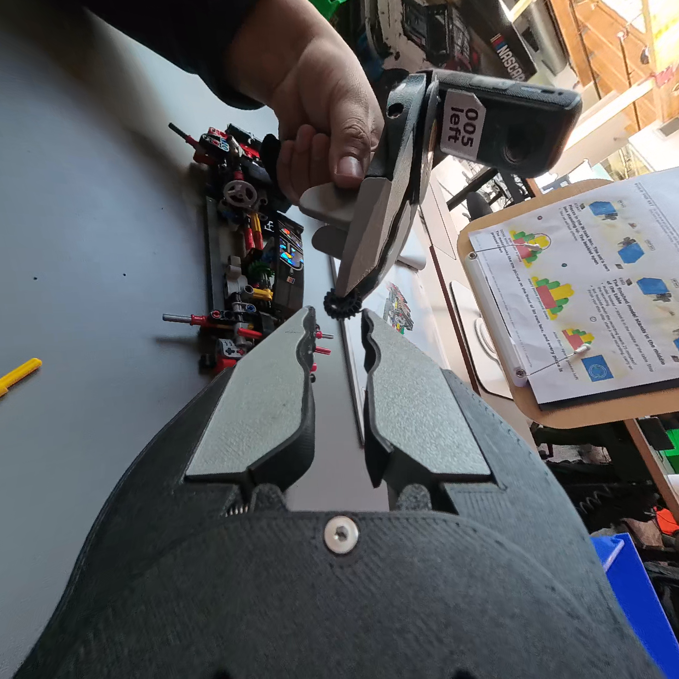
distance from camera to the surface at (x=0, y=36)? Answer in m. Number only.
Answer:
0.191
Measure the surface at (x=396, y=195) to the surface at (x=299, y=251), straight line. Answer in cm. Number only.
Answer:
9.2
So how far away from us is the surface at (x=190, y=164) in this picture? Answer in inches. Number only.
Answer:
10.0
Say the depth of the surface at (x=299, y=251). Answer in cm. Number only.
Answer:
22.4
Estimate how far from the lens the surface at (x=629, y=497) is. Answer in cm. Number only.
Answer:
127.5
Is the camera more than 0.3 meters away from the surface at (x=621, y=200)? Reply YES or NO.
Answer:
YES
